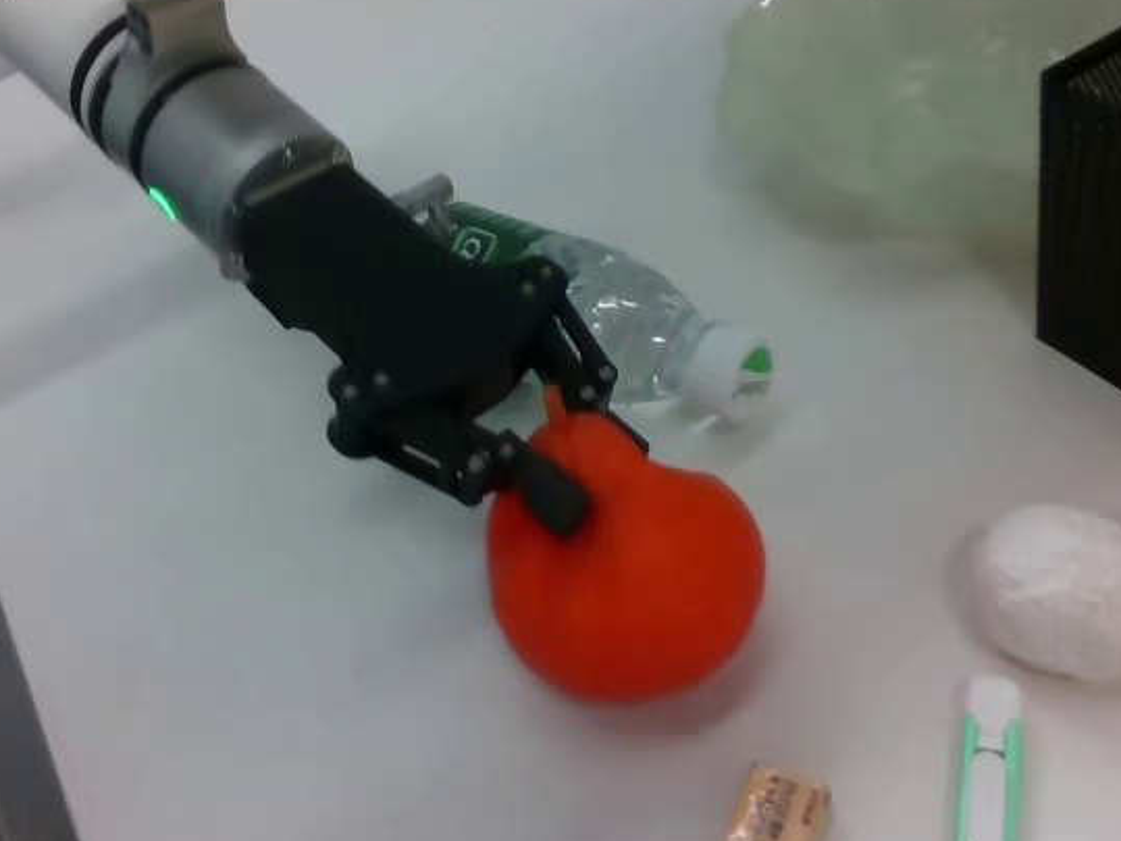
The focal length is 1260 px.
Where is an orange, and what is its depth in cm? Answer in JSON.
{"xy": [633, 583], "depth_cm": 32.8}
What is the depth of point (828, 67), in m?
0.591
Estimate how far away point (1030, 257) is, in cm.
49.8
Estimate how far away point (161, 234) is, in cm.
67.6
